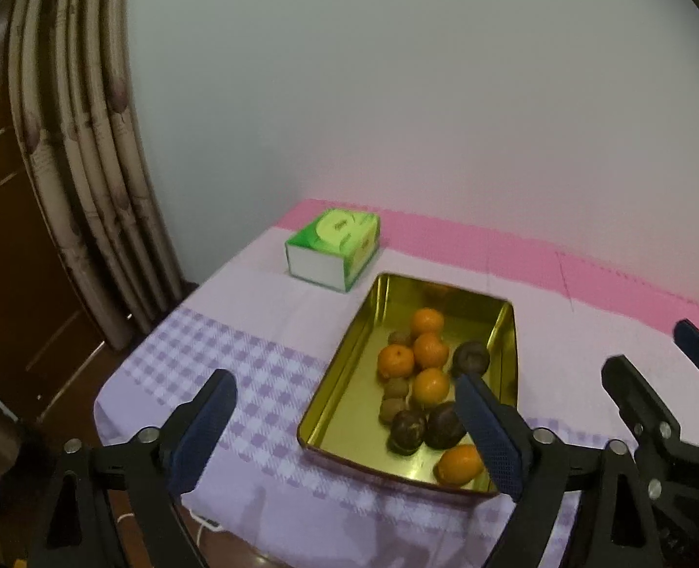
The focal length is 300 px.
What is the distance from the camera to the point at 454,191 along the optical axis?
52.8 centimetres

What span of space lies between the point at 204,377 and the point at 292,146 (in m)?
0.519

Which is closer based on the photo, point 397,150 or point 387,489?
point 387,489

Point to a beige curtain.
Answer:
[80,154]

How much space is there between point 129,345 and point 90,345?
0.199 m

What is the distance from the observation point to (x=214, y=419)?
0.083 metres

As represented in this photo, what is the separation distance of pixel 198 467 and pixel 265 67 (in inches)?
28.02

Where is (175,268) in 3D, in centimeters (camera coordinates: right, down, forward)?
(-71.5, -6.5, 108.6)

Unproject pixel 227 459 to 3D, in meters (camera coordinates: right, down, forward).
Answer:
(-0.115, 0.166, 0.232)

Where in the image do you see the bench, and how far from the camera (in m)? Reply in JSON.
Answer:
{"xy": [256, 309], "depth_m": 0.395}

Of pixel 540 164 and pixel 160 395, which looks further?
pixel 540 164

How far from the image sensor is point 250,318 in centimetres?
38.2

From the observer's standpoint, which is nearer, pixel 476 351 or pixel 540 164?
pixel 476 351

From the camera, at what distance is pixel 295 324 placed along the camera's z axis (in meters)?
0.374

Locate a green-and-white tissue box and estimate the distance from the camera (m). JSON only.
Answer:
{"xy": [335, 248], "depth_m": 0.400}

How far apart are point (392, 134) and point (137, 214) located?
3.044ft

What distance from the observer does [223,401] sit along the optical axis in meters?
0.092

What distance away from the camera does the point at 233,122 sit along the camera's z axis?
62.3 cm

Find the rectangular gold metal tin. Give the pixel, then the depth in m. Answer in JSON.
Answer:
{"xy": [344, 373], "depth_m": 0.311}

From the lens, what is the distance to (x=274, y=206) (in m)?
0.728

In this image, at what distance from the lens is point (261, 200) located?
73.3 centimetres
